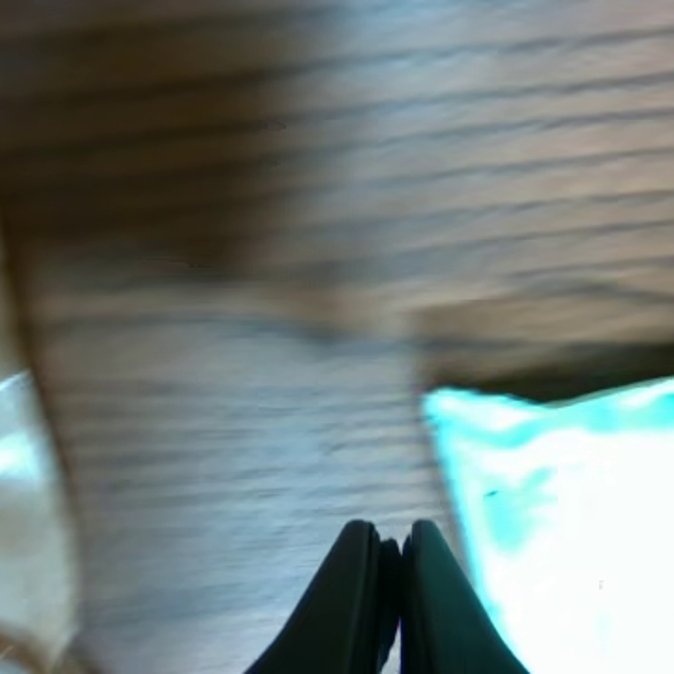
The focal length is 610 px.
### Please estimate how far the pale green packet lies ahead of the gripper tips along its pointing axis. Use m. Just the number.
0.028

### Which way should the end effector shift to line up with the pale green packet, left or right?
right

